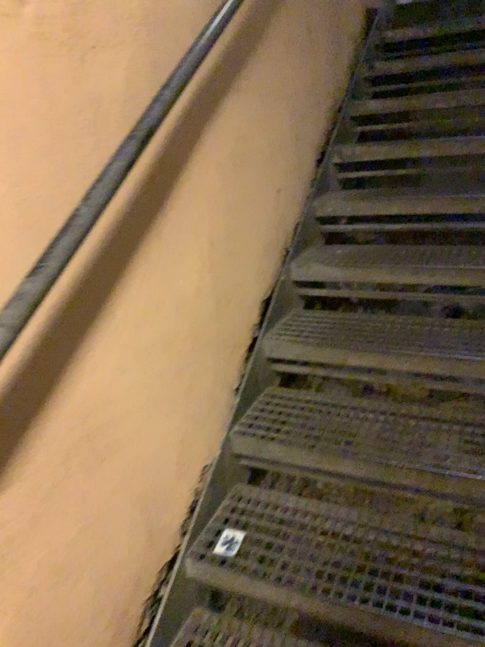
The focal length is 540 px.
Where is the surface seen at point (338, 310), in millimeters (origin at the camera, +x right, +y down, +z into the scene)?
(336, -19, 1867)

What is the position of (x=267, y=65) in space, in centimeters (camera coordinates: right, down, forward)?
(9, -84, 182)

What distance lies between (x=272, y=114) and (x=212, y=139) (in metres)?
0.48

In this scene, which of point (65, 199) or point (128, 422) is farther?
point (128, 422)

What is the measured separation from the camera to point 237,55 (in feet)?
5.26

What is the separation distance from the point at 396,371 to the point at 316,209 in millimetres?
801

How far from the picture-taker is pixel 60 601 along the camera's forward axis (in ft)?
3.32

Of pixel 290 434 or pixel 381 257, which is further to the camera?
pixel 381 257

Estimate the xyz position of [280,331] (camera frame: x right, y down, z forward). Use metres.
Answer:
(0.12, 0.05, 1.73)

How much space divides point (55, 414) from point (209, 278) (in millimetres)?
642

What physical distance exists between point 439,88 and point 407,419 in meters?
1.66

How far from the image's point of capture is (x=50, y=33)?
3.07ft

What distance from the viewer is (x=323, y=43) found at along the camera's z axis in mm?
2348

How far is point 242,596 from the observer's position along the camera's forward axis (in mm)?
1434

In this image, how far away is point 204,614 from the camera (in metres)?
1.40

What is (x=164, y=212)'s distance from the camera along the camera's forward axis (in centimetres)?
127

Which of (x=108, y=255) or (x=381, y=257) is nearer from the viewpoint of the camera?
(x=108, y=255)

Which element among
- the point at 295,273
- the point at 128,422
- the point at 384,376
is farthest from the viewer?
the point at 295,273

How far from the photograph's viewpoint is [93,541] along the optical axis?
3.56ft

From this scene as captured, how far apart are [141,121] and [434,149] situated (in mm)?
1371

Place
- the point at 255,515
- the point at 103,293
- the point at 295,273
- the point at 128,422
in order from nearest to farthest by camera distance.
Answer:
the point at 103,293 < the point at 128,422 < the point at 255,515 < the point at 295,273

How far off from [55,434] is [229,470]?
620mm

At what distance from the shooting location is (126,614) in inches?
48.4
